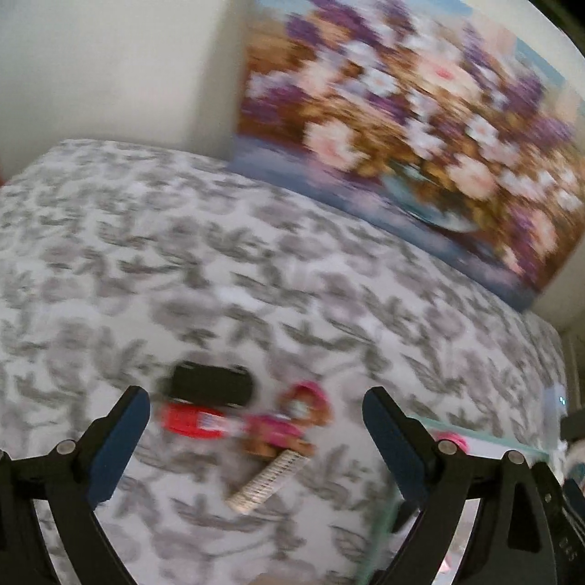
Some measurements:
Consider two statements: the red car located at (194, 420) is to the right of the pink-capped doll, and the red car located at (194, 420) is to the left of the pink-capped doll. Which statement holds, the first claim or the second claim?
the second claim
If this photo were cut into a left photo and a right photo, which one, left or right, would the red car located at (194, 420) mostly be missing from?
right
